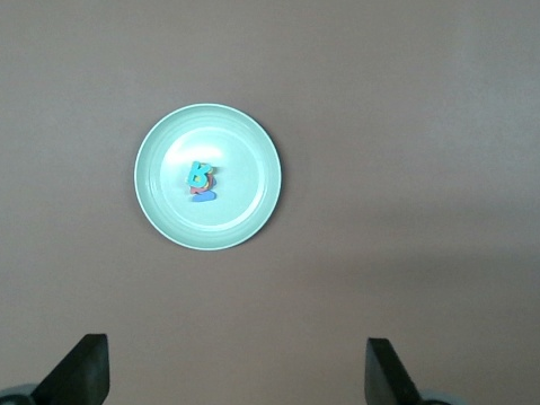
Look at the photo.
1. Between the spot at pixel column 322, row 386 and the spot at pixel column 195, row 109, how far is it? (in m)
approx. 0.437 m
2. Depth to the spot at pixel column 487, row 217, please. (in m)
approx. 0.623 m
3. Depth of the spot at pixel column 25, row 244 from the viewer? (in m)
approx. 0.625 m
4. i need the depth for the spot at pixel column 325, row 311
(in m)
approx. 0.635 m
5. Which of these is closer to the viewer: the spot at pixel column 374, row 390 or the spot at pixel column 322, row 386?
the spot at pixel column 374, row 390
